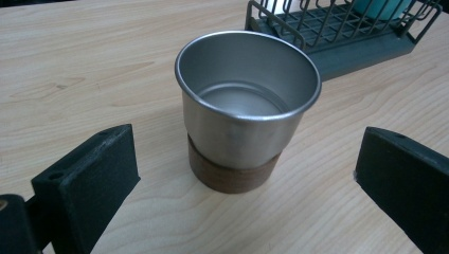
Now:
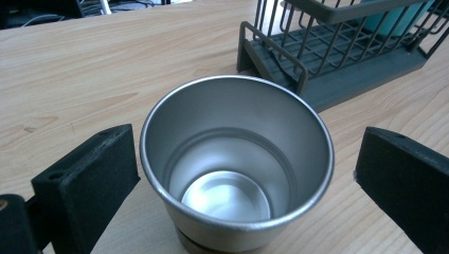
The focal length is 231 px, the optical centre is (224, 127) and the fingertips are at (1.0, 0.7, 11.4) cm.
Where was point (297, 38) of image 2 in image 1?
[297, 18]
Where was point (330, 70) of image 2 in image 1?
[326, 47]
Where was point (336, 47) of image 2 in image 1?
[331, 26]
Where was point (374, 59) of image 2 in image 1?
[367, 41]
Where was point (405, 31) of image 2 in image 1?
[392, 15]
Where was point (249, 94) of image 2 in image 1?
[257, 48]
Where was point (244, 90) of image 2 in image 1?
[253, 45]
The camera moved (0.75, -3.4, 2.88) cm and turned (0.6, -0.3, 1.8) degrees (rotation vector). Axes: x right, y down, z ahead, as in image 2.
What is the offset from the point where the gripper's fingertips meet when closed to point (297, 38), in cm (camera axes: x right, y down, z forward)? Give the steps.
Match in image 1: (297, 18)
Lens distortion: small, but the parallax is too slight for a reliable depth
Depth ≈ 24.5 cm
Right of the camera = (x − centre x) × depth ÷ focal length = (297 − 224) × 24.5 ÷ 231 = 7.7 cm
Down from the camera = (y − centre y) × depth ÷ focal length = (38 − 127) × 24.5 ÷ 231 = -9.4 cm
Offset = (right, down, depth) − fingertips = (7.7, -9.4, 24.5) − (1.0, 0.7, 11.4) = (6.7, -10.1, 13.1) cm
Would the fingertips close on that exact spot? no
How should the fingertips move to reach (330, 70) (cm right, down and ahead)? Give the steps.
Match in image 1: (326, 47)
Lens distortion: small
Without the rotation = (326, 47) rotated by (-0.6, 0.3, -1.8) degrees = (325, 46)
Disparity in y = 46 − 70 = -24 px
Pixels from centre = 46 − 127 = -81 px
Depth = (focal length × move down − pixels from centre × move ahead) ÷ disparity = (231 × (-3.4) − (-81) × 2.88) ÷ (-24) = (-785.4 − (-233.28)) ÷ (-24) = -552.12 ÷ (-24) = 23.0 cm
Right of the camera = (x − centre x) × depth ÷ focal length = (330 − 224) × 23.0 ÷ 231 = 10.6 cm
Down from the camera = (y − centre y) × depth ÷ focal length = (70 − 127) × 23.0 ÷ 231 = -5.7 cm
Offset = (right, down, depth) − fingertips = (10.6, -5.7, 23.0) − (1.0, 0.7, 11.4) = (9.6, -6.4, 11.6) cm
Would the fingertips close on that exact spot? no
